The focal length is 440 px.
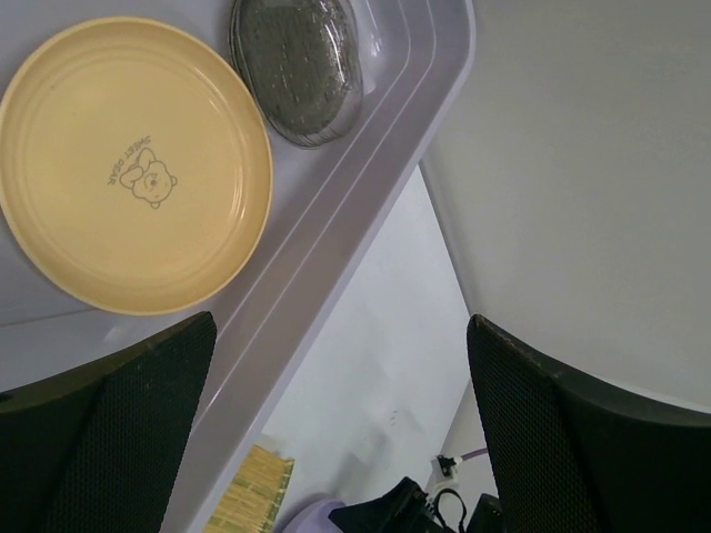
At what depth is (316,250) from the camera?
37.7cm

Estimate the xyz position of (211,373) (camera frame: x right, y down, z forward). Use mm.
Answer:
(-110, 79, 334)

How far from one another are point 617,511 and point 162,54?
34.4 cm

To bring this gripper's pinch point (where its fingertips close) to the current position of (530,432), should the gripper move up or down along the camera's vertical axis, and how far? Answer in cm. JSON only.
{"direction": "down", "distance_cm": 1.8}

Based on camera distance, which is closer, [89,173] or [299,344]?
[89,173]

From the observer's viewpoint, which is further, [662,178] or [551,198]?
[551,198]

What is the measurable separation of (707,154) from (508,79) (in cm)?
23.0

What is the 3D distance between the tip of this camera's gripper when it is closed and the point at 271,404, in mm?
191

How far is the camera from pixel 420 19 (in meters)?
0.479

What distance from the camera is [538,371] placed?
92 millimetres

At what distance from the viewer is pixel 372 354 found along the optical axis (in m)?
0.641

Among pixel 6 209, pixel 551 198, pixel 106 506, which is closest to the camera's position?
pixel 106 506

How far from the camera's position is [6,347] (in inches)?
10.48

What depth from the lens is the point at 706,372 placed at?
763 millimetres

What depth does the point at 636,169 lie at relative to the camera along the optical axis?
1.726ft

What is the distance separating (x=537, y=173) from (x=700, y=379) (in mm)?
532

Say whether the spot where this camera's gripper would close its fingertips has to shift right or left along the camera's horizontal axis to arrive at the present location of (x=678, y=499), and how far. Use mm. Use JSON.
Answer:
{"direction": "right", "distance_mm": 47}

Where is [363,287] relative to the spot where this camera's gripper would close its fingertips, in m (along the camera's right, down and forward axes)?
(0.017, 0.006, 0.441)

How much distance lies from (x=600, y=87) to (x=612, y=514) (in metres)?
0.520

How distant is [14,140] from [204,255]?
147 millimetres

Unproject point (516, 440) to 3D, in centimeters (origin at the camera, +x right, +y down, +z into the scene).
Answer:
(3.7, 3.9, 10.0)

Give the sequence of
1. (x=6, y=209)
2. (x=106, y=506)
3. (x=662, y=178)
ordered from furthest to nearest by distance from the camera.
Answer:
(x=662, y=178) > (x=6, y=209) > (x=106, y=506)

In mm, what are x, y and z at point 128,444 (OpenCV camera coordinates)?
(-49, 37, 93)

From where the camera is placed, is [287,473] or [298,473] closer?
[287,473]

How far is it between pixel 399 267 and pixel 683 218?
1.223 ft

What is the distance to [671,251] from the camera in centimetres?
59.4

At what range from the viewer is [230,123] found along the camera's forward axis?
353mm
